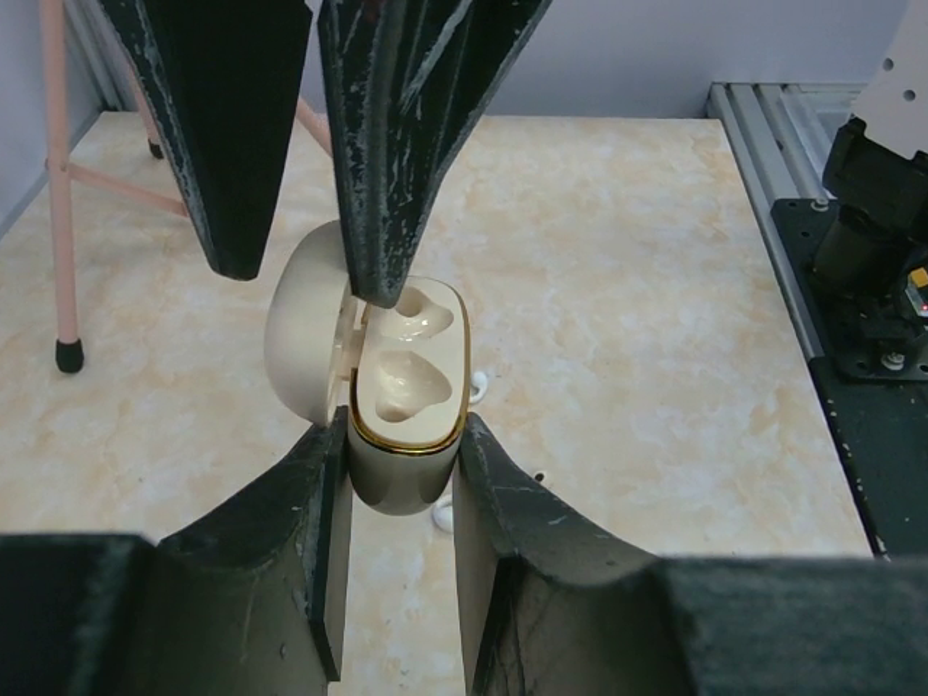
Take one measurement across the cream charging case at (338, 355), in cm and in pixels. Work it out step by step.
Real size: about 4.0 cm
Endpoints: (268, 315), (461, 426)
Apparent size = sqrt((461 - 268)^2 + (426 - 315)^2) = 223 px
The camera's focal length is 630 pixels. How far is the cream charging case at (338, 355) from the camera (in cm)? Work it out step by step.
Distance = focal length * real size / apparent size = 630 * 4.0 / 223 = 11.3 cm
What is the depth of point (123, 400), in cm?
46.8
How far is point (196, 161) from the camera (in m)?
0.112
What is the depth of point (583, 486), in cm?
40.1
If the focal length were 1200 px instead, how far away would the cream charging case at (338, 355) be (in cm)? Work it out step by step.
Distance = focal length * real size / apparent size = 1200 * 4.0 / 223 = 21.5 cm
